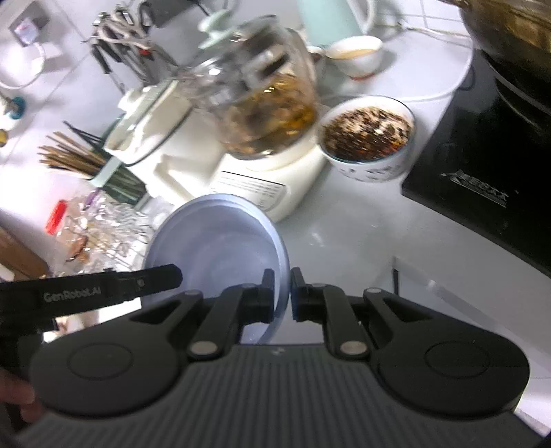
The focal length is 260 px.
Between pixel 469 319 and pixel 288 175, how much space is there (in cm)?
27.2

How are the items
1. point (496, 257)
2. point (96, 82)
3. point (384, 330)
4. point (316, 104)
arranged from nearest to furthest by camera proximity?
1. point (384, 330)
2. point (496, 257)
3. point (316, 104)
4. point (96, 82)

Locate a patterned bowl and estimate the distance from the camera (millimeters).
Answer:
[368,138], 327 millimeters

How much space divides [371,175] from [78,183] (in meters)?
0.639

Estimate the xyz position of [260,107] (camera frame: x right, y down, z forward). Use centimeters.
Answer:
(-2.2, -12.0, 27.1)

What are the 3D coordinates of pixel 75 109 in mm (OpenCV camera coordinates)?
(-479, -243, 418)

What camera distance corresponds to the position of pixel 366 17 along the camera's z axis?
419 mm

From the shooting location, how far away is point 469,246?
0.211 m

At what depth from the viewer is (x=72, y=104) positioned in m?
0.407

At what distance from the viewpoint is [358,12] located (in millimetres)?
410

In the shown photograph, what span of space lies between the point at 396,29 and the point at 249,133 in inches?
23.17

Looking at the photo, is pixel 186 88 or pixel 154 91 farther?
pixel 154 91

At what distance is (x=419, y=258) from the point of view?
0.233 meters

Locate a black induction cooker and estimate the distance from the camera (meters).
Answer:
(482,179), 0.223 meters

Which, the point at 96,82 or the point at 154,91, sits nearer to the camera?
the point at 154,91

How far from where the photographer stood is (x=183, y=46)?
513 mm

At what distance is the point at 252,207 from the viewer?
0.142 meters

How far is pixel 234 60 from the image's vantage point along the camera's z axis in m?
0.226

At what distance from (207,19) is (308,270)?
0.324 metres
